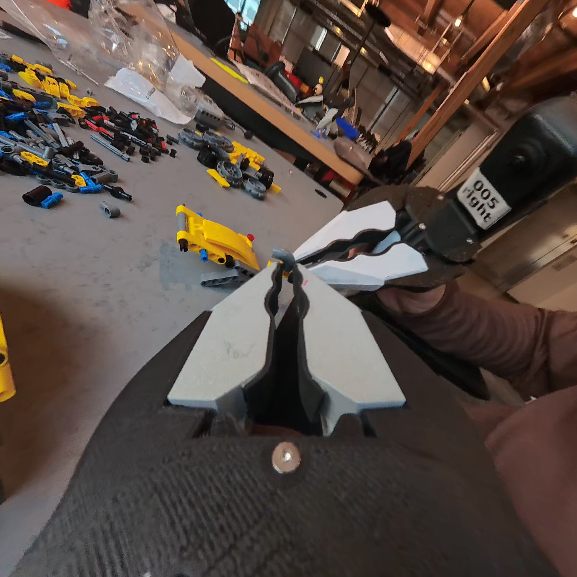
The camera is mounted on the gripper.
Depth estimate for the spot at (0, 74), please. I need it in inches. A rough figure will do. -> 9 in
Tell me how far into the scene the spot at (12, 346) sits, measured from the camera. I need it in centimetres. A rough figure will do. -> 11 cm
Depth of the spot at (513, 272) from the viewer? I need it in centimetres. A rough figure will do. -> 445 cm
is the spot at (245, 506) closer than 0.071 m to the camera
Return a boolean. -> true
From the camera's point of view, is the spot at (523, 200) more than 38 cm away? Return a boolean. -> false
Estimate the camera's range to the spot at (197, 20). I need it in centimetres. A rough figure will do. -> 72 cm
